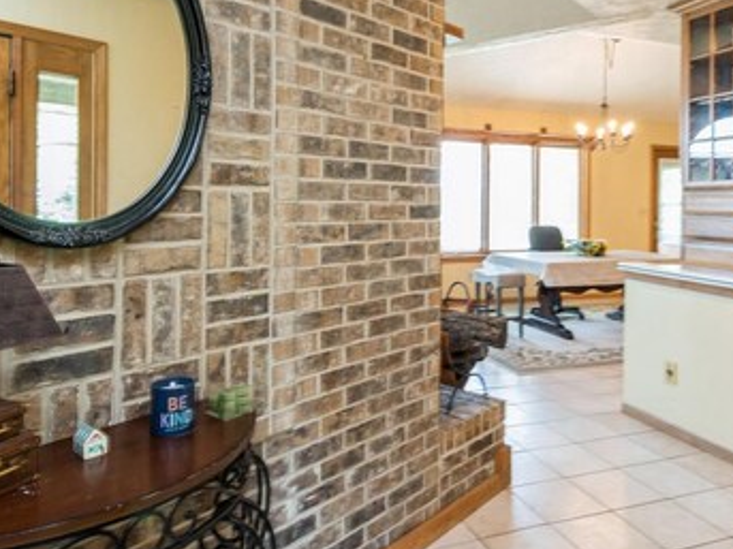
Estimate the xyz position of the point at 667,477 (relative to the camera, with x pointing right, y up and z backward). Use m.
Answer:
(1.41, -0.94, -2.97)

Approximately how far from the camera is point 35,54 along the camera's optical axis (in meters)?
1.25

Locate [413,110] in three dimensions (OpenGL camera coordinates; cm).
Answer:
(17, 60, -221)

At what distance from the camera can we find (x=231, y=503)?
1381 mm

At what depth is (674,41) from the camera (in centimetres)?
430

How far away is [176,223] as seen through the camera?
154 centimetres

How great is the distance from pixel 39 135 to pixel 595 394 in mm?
3866

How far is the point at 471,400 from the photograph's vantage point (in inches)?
112

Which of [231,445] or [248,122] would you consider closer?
[231,445]

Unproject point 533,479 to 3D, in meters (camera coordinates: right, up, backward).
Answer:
(0.78, -0.94, -2.97)

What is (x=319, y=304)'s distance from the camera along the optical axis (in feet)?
6.30

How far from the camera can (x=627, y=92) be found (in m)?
7.50

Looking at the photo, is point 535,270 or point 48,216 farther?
point 535,270

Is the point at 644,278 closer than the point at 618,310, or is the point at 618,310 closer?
the point at 644,278

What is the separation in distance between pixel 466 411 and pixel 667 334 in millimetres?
1421

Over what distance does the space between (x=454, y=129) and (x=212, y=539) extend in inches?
243

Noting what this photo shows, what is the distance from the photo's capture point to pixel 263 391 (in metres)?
1.78

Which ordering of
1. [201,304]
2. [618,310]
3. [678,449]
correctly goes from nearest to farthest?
1. [201,304]
2. [678,449]
3. [618,310]

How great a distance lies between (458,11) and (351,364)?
132 inches

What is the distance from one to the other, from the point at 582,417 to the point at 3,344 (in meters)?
3.41

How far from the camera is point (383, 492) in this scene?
2.21 m

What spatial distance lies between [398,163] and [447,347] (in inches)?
35.6

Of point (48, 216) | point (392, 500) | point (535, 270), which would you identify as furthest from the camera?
point (535, 270)
